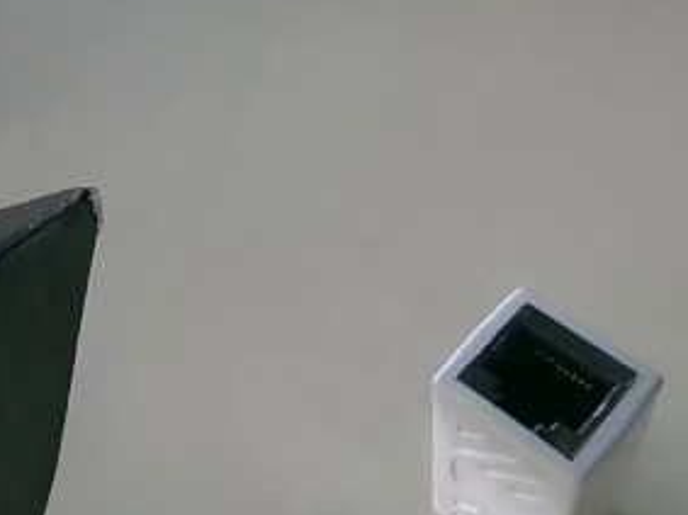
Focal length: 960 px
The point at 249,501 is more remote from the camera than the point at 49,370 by 7.6 cm.
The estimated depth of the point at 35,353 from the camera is 8.4 cm.
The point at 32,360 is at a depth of 8.3 cm.
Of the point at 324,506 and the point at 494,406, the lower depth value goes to the point at 494,406.
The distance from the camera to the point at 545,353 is 13.7 cm.
